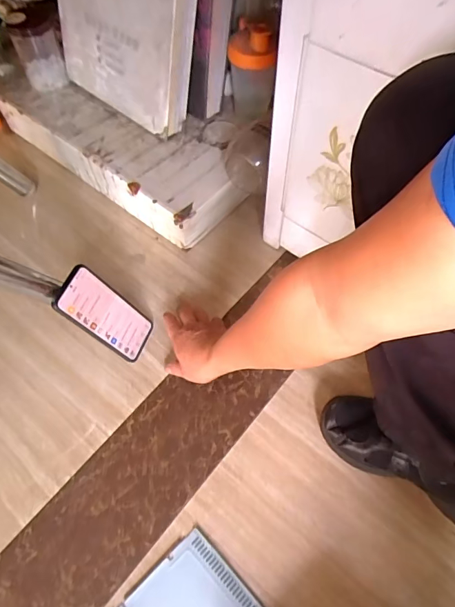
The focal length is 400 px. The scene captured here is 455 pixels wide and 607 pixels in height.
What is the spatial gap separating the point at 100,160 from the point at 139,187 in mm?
102

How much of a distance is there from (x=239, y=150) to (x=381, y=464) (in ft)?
1.71

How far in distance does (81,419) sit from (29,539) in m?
0.17

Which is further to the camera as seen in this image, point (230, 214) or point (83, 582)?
point (230, 214)

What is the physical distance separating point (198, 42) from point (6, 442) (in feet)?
2.38

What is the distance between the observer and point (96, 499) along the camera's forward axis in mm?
560

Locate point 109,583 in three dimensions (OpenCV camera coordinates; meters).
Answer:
(-0.153, 0.366, 0.512)

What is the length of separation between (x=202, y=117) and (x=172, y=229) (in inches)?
10.31

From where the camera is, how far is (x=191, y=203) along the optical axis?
0.71 m

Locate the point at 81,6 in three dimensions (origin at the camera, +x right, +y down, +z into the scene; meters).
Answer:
(-0.270, -0.549, 0.777)

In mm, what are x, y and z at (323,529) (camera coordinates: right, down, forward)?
(130, 306, 528)

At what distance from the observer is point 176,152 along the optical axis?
0.79 m

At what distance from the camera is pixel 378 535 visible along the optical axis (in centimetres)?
52.2

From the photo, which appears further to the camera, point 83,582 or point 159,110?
point 159,110

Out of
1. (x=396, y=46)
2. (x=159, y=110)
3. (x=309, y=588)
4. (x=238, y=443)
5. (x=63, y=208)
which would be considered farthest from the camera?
(x=63, y=208)

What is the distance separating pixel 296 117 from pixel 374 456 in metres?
0.45

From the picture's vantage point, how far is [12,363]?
2.187 ft

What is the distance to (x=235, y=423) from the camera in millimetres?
606

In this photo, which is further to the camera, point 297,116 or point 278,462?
point 278,462

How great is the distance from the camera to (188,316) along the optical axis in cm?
63.1

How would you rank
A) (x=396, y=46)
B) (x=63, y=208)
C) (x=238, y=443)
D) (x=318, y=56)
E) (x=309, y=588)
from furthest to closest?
(x=63, y=208) > (x=238, y=443) > (x=309, y=588) > (x=318, y=56) > (x=396, y=46)

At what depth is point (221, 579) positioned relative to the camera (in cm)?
50.6

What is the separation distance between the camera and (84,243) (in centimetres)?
78.9
